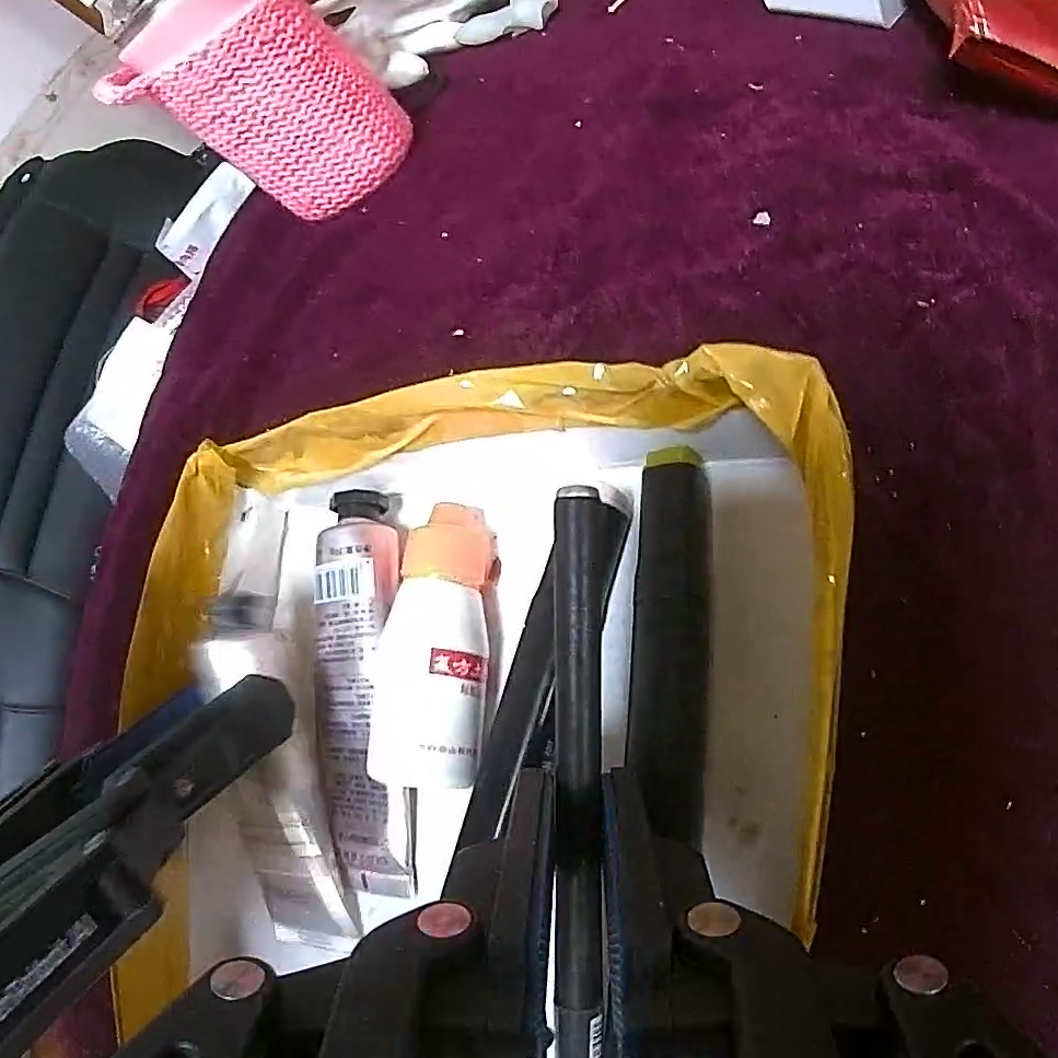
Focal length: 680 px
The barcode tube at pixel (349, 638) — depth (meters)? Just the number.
0.176
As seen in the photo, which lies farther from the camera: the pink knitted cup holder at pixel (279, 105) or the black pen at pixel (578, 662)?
pink knitted cup holder
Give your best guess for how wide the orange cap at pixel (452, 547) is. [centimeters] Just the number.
2.3
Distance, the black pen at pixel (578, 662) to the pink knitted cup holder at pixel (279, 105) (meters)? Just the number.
0.269
